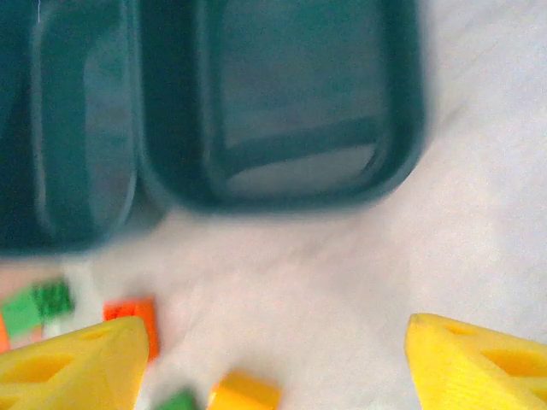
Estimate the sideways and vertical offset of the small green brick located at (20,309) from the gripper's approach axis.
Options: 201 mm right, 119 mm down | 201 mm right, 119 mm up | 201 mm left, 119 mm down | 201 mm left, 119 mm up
201 mm left, 119 mm down
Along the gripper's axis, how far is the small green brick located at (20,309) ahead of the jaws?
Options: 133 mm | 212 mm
133 mm
